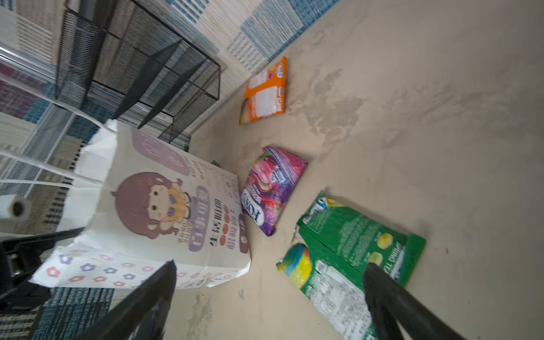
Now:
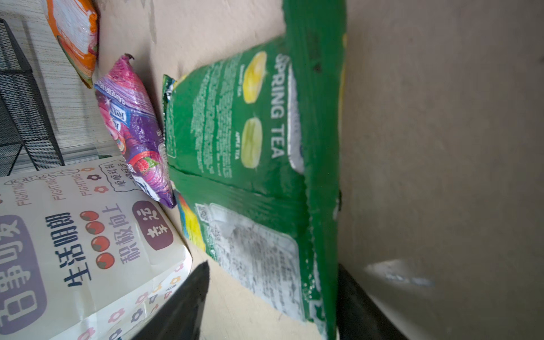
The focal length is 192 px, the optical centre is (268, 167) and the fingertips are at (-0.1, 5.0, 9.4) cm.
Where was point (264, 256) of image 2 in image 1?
[355, 305]
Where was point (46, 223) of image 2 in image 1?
[214, 202]
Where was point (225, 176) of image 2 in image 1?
[353, 263]
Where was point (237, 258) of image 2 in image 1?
[329, 298]
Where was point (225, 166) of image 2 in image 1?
[356, 260]
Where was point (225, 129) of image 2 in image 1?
[363, 247]
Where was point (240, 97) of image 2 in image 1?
[375, 242]
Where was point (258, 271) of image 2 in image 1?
[344, 310]
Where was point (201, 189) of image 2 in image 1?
[330, 257]
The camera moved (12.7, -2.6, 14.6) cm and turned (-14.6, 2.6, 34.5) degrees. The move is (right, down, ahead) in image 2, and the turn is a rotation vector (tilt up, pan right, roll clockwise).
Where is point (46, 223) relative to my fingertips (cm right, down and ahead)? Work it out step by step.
Same point in image 1: (214, 202)
Lens distortion: small
Corrected for the turn = (214, 202) rotated by (14.6, -2.6, -34.5) degrees = (222, 182)
Shift in x = 222 - 46 = 176 px
Pixels from centre = 222 - 268 = -46 px
Depth = (focal length * move right - pixels from centre * move ahead) / shift = (192 * 12.7 - (-46) * 14.6) / 176 = (2438.4 - (-671.6)) / 176 = 3110 / 176 = 17.7 cm
Right of the camera: about -20.7 cm
Down from the camera: about 4.8 cm
From the fingertips = (right, down, depth) - fingertips = (-20.7, 4.8, 17.7) - (-0.1, 5.0, 9.4) = (-20.6, -0.2, 8.3) cm
Between the fingers? no
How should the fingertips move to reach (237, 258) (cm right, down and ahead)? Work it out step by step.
Same point in image 1: (329, 298)
Lens distortion: small
Corrected for the turn = (329, 298) rotated by (14.6, -2.6, -34.5) degrees = (357, 191)
Shift in x = 357 - 237 = 120 px
Pixels from centre = 357 - 268 = 89 px
Depth = (focal length * move right - pixels from centre * move ahead) / shift = (192 * 12.7 - 89 * 14.6) / 120 = (2438.4 - 1299.4) / 120 = 1139 / 120 = 9.5 cm
Right of the camera: about -1.6 cm
Down from the camera: about 4.2 cm
From the fingertips = (right, down, depth) - fingertips = (-1.6, 4.2, 9.5) - (-0.1, 5.0, 9.4) = (-1.5, -0.8, 0.1) cm
Between the fingers? yes
